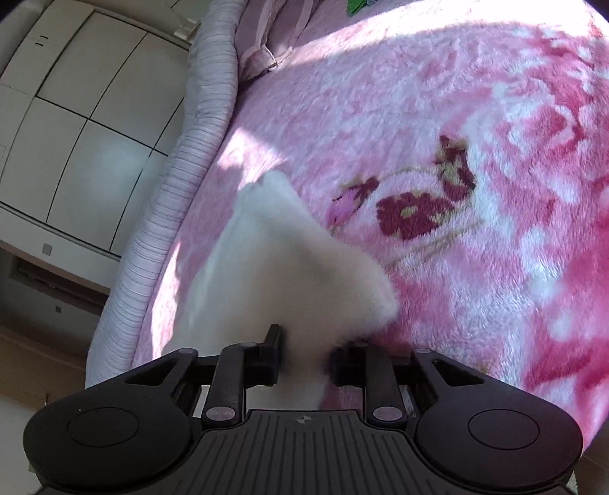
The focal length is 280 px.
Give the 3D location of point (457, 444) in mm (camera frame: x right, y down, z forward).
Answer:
(32, 39, 38)

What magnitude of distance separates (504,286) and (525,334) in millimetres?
21

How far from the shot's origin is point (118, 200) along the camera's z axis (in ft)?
5.04

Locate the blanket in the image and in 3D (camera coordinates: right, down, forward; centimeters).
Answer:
[475,114], at (10.0, -7.5, 11.6)

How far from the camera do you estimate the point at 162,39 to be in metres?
1.33

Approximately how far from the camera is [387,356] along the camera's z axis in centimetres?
8.0

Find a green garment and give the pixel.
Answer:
(357,5)

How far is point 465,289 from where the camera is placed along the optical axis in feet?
0.32

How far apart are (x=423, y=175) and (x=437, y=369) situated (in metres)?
0.10

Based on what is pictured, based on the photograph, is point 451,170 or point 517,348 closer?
point 517,348

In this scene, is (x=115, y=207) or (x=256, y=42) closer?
(x=256, y=42)

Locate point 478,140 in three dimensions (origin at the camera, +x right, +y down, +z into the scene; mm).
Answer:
(95, -56, 112)

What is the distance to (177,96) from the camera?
151.2 centimetres

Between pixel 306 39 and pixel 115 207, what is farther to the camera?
pixel 115 207

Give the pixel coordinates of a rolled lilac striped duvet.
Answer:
[178,190]

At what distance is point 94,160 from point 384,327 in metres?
1.94

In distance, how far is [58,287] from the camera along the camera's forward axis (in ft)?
5.26

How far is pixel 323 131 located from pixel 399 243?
0.535 feet

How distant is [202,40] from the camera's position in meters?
0.58

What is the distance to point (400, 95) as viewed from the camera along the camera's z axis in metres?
0.18
